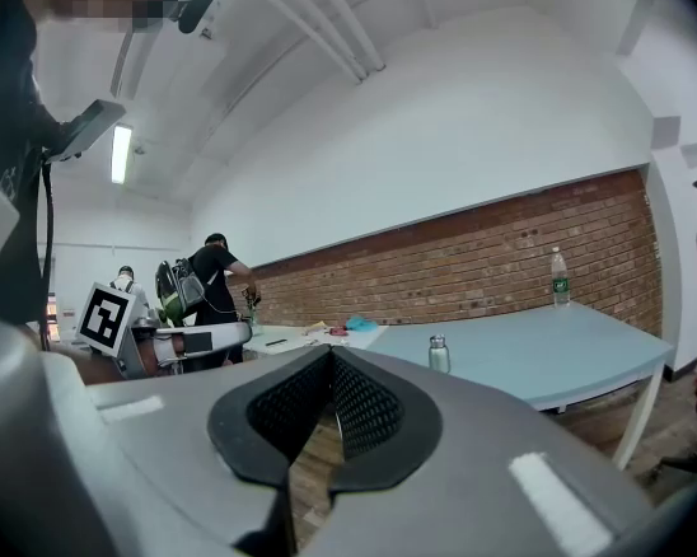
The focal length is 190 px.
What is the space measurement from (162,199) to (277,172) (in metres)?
2.967

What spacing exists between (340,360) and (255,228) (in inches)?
81.50

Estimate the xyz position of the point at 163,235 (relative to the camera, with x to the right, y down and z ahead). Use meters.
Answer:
(-3.332, -0.709, 2.535)

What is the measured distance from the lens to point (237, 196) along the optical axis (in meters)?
2.013

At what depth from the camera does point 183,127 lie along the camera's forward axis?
1.419m

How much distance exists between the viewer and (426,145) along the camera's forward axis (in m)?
0.979

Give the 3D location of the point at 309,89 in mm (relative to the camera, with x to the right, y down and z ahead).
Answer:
(-350, -1854, 1360)

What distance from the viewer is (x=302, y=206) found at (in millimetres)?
1490

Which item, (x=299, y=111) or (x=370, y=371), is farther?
(x=299, y=111)

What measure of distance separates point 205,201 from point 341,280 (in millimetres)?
2869

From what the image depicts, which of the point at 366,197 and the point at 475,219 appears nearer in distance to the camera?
the point at 475,219

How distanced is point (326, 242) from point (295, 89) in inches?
63.46

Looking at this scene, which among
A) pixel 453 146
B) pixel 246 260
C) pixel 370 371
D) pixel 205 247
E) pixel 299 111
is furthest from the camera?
pixel 246 260

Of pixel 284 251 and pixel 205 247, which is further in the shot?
pixel 284 251

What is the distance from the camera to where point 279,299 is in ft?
6.196

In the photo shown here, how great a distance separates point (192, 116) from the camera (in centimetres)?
132.5

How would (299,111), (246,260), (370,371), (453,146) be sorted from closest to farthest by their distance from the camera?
(370,371) → (453,146) → (299,111) → (246,260)

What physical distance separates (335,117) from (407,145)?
28.13 inches

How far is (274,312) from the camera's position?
1944mm

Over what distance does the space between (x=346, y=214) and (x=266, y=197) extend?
98.3cm

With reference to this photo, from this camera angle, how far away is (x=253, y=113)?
4.948 feet

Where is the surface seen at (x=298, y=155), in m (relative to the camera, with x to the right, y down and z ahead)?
(-0.438, -1.095, 1.478)

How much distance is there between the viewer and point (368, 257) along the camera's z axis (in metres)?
1.379
